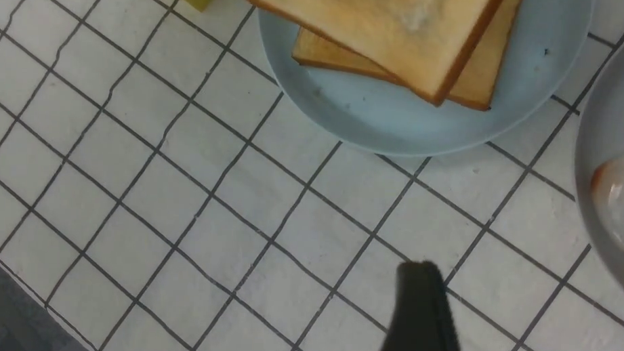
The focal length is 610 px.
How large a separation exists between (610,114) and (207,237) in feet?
0.795

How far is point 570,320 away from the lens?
0.327 m

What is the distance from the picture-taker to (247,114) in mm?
386

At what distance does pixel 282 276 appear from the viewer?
1.210 feet

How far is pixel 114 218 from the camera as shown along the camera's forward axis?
40.1 cm

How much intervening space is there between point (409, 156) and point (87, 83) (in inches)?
8.90

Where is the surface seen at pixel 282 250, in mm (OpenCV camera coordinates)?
(-18, 45, 370)

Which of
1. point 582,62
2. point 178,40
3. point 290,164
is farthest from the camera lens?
point 178,40

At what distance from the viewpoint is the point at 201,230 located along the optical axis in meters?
0.385

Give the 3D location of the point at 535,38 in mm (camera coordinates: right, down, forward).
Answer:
(126, -77, 344)

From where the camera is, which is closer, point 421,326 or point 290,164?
point 421,326

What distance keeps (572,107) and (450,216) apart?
0.090 meters

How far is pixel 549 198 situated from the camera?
1.101 ft

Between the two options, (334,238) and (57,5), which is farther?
(57,5)

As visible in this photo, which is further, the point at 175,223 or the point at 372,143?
the point at 175,223

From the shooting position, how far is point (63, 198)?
41.3 centimetres

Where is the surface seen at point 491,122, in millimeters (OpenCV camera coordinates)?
(100, -30, 339)

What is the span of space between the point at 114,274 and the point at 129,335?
0.128ft

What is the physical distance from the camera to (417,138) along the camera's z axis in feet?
1.156

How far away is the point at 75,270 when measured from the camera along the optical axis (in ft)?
1.327

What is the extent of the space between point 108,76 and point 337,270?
0.201m

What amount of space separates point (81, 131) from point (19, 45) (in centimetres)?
8.3

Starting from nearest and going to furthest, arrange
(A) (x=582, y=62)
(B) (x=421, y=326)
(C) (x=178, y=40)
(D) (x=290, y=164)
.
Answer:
(B) (x=421, y=326)
(A) (x=582, y=62)
(D) (x=290, y=164)
(C) (x=178, y=40)
